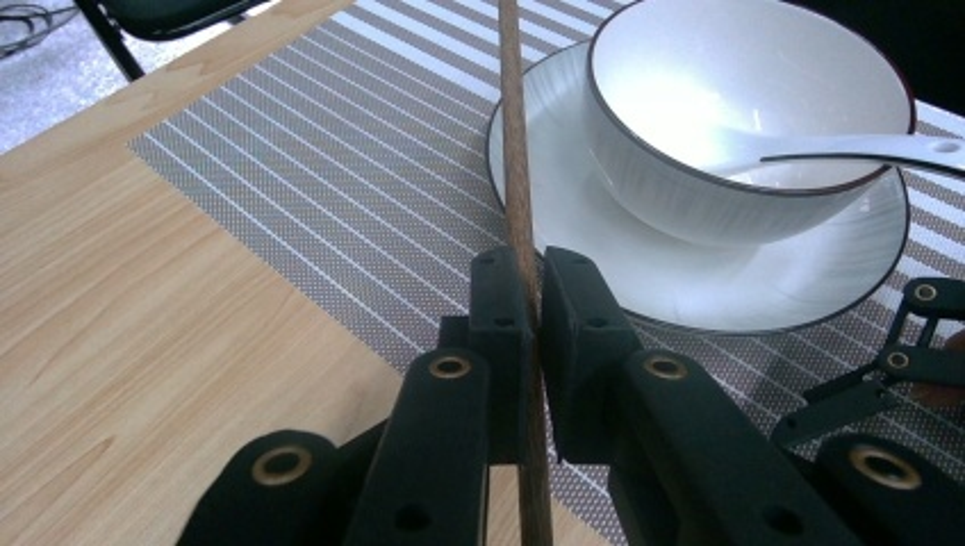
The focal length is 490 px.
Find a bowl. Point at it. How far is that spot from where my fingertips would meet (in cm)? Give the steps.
Where the fingertips would meet: pixel (527, 301), depth ≈ 11.2 cm
Bowl: pixel (711, 69), depth ≈ 21.4 cm
Ahead = object depth − fingertip depth = 21.4 − 11.2 = 10.2 cm
Right of the fingertips ≈ 9.0 cm
Down from the fingertips ≈ -9.6 cm
Total distance = √(ahead² + right² + down²) = √(10.2² + 9.0² + (-9.6)²) = 16.6 cm
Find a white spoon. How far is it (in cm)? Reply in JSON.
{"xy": [909, 151], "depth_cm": 14.9}
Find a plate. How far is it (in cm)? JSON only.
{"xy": [774, 287], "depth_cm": 20.4}
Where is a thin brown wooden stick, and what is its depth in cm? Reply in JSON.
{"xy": [533, 472], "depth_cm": 8.7}
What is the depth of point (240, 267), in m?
0.23
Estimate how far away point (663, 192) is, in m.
0.17
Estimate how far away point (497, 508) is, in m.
0.17
